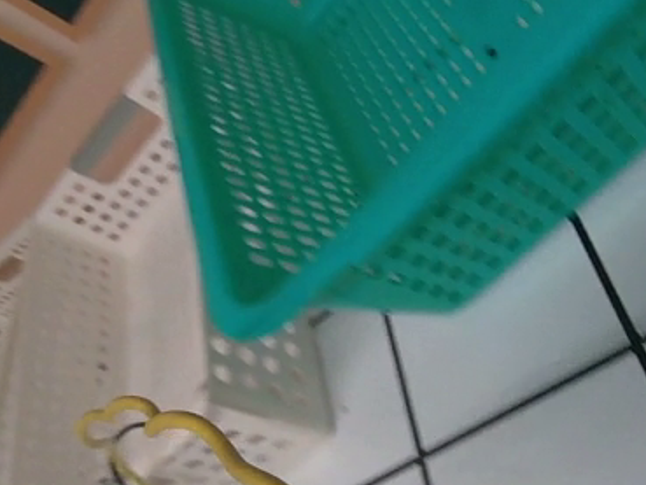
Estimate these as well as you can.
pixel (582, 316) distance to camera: 26 centimeters
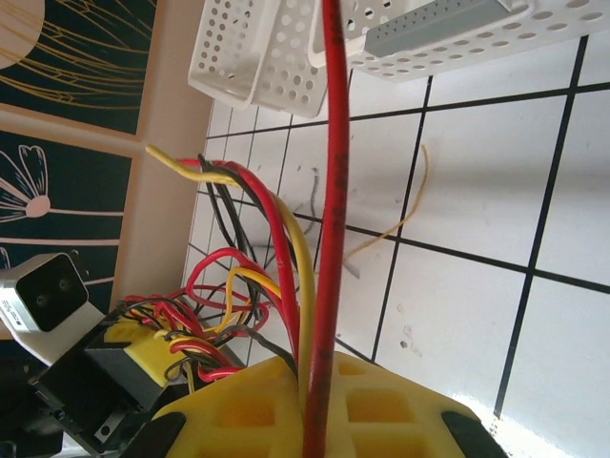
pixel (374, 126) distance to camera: 33 centimeters
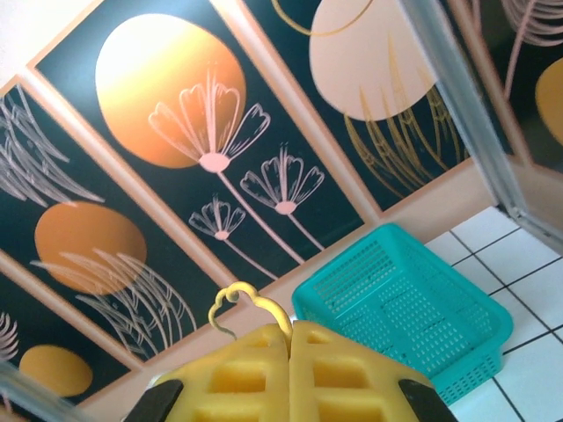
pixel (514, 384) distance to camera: 45 centimeters
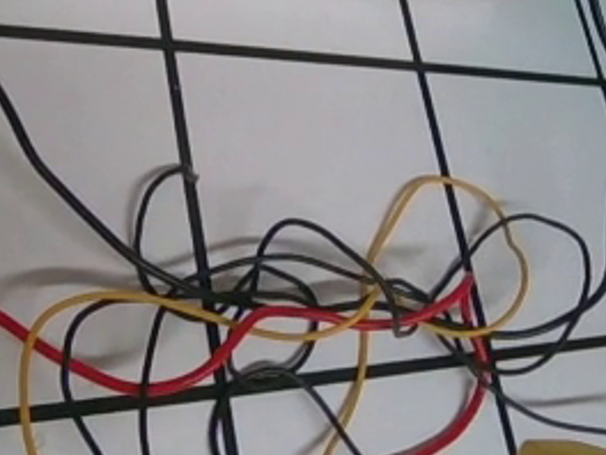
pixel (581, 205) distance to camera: 35 centimeters
